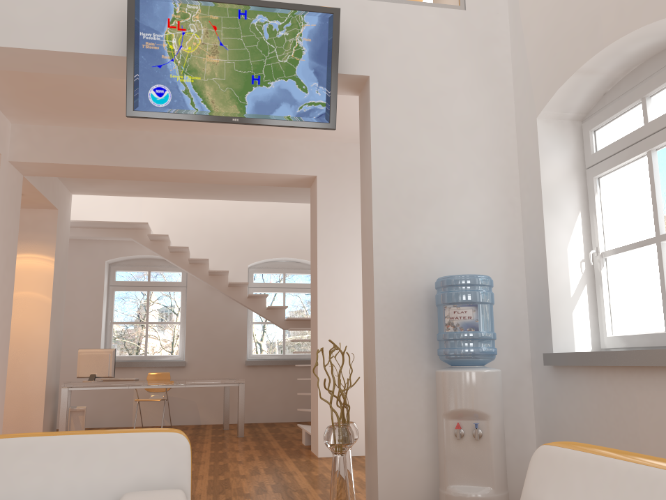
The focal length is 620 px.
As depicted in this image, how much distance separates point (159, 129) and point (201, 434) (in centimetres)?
433

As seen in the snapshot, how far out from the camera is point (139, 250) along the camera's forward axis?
1022cm

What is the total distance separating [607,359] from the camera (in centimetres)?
335

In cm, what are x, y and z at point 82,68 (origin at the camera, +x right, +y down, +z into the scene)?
(-175, -127, 434)

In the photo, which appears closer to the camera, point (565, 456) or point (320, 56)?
point (565, 456)

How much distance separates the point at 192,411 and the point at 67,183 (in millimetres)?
4006

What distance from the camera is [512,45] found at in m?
4.70

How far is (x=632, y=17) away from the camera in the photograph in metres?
3.31

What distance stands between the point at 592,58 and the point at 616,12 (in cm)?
30

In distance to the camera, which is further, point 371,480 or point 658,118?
point 371,480

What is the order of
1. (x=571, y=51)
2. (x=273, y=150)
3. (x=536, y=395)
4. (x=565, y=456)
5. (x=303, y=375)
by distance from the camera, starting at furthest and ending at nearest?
(x=303, y=375) → (x=273, y=150) → (x=536, y=395) → (x=571, y=51) → (x=565, y=456)

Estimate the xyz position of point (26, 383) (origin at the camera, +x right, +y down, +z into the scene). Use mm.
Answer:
(-3840, 1671, 7799)

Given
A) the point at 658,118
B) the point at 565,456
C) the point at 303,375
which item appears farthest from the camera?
the point at 303,375

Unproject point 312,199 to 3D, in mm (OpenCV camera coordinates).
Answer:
(-232, -585, 7113)

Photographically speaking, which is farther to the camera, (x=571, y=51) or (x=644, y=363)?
(x=571, y=51)

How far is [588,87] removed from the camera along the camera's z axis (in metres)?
4.03

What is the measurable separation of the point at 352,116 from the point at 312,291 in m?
1.99

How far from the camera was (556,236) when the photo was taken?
4.17 m

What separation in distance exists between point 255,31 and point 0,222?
3571mm

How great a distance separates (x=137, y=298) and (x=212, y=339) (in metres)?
2.71

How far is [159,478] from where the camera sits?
2682mm

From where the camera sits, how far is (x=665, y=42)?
347 centimetres

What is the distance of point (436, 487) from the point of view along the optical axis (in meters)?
4.03
